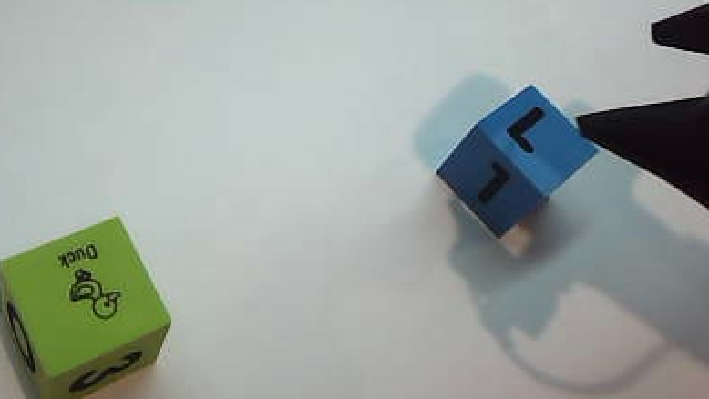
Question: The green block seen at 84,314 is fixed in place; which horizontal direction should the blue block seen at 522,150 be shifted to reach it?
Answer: left

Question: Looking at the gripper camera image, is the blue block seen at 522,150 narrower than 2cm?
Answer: No

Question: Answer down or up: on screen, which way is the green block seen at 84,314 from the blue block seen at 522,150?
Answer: down

